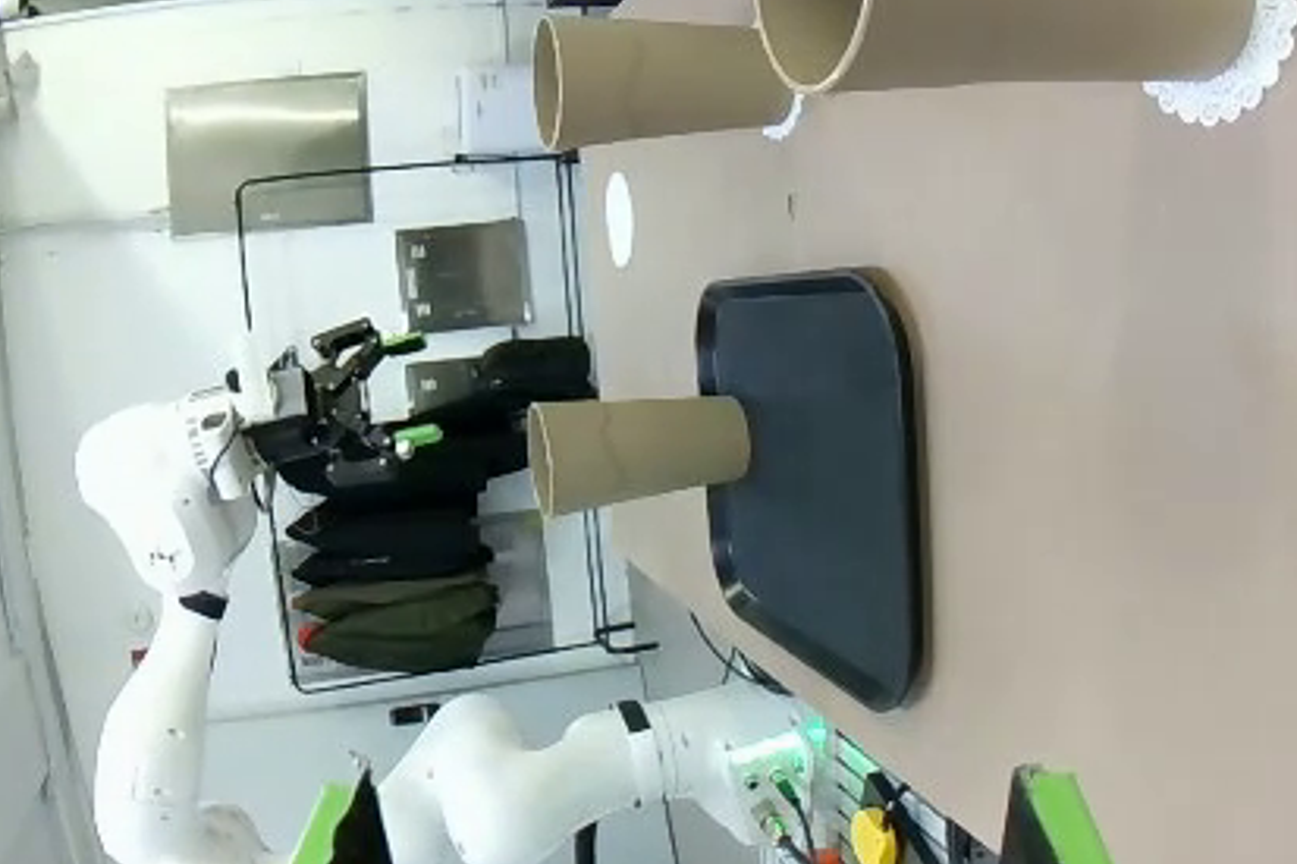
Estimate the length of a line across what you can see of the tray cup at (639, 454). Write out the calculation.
Real size ≈ 7.1 cm
Endpoints: (635, 399), (642, 496)
Size in pixels = √((642 - 635)² + (496 - 399)²) = 97 px
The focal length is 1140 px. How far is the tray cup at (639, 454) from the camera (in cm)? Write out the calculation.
Depth = focal length × real size / size in pixels = 1140 × 7.1 / 97 = 83.4 cm
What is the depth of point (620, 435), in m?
0.82
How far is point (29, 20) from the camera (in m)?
3.83
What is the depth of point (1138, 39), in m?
0.32
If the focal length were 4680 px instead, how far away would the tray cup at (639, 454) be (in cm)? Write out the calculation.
Depth = focal length × real size / size in pixels = 4680 × 7.1 / 97 = 342.6 cm
